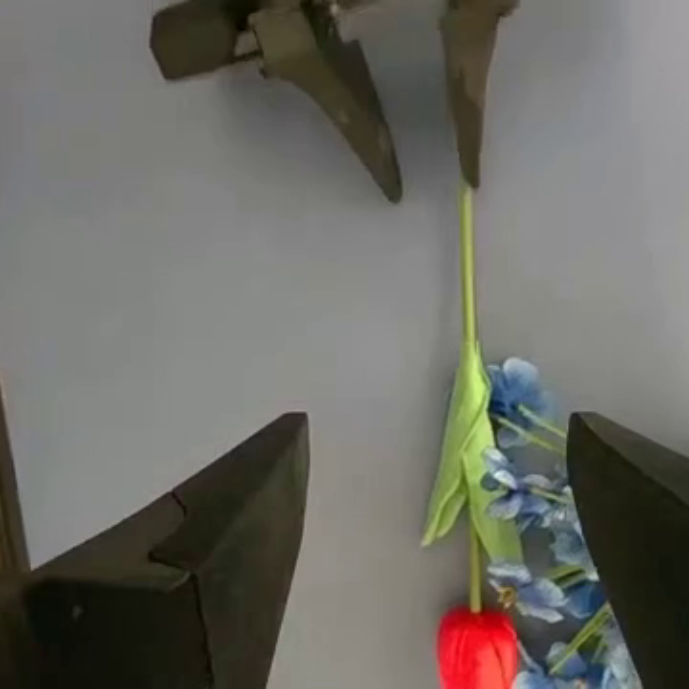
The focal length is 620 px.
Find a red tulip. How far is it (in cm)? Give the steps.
Location: (475, 642)
Endpoints: (437, 647), (517, 647)
Span in the image = 517 - 437 = 80 px
Actual span ≈ 3.4 cm
Depth = focal length · actual span / span in the image = 620 · 3.4 / 80 = 26.4 cm
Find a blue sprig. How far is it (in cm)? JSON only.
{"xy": [523, 487], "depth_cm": 25.9}
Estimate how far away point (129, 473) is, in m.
0.300
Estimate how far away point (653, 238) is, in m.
0.275
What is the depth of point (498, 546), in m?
0.258
